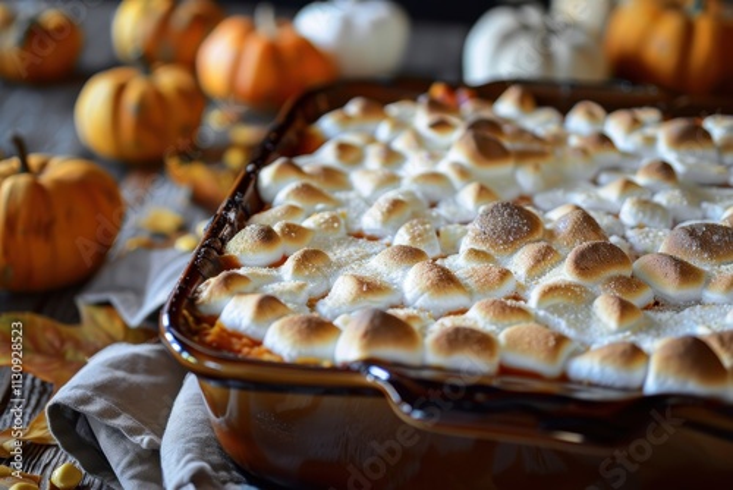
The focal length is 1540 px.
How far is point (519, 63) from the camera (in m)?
0.94
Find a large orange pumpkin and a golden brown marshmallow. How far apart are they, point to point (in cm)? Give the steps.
Large orange pumpkin: pixel (140, 112), depth ≈ 88.8 cm
Golden brown marshmallow: pixel (378, 339), depth ≈ 59.0 cm
Gap across the image ≈ 17.6 cm
Depth gap = 88.8 − 59.0 = 29.8 cm
Straight-line distance = √(gap across the image² + depth gap²) = √(17.6² + 29.8²) = 34.6 cm
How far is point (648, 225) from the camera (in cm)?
68.7
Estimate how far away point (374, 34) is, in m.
0.99
